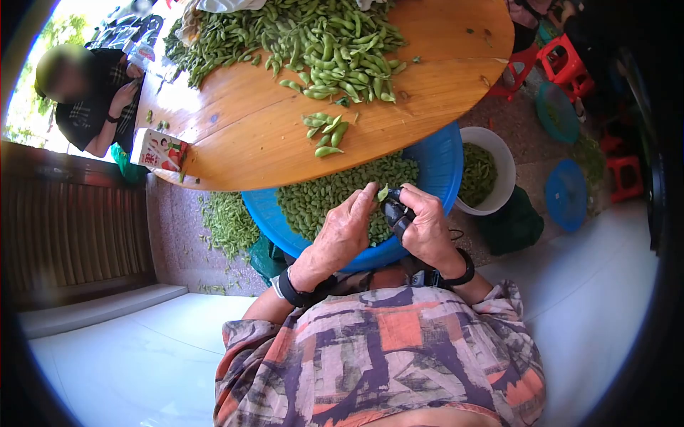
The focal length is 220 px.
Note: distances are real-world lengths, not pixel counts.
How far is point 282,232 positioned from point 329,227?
0.150 metres

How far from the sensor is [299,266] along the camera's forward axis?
311 millimetres

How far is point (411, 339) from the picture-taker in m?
0.214

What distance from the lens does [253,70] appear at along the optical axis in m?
0.333

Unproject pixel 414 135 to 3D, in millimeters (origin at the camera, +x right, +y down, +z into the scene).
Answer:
(118, -92, 281)

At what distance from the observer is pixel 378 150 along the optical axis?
290 millimetres

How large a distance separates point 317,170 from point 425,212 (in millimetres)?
156

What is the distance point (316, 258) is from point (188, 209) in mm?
1343

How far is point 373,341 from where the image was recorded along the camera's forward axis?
22.1 cm

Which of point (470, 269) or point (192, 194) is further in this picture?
point (192, 194)

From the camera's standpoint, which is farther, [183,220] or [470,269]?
[183,220]

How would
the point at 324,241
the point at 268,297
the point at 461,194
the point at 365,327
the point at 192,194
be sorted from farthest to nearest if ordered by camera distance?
the point at 192,194, the point at 461,194, the point at 268,297, the point at 324,241, the point at 365,327

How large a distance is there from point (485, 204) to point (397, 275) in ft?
2.176

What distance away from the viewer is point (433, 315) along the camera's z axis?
22.8 centimetres

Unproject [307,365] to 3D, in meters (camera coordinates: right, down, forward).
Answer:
(-0.026, 0.191, 0.200)

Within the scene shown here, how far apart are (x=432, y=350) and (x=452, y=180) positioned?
26.5cm

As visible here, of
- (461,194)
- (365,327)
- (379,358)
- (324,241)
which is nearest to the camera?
(379,358)

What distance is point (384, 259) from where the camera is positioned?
35.9 centimetres

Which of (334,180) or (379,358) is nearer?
(379,358)

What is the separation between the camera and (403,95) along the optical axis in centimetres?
28.3

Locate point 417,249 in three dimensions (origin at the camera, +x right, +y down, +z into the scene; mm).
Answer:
(109, 61, 256)

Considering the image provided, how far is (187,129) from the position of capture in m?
0.359

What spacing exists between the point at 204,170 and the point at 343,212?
0.262 meters
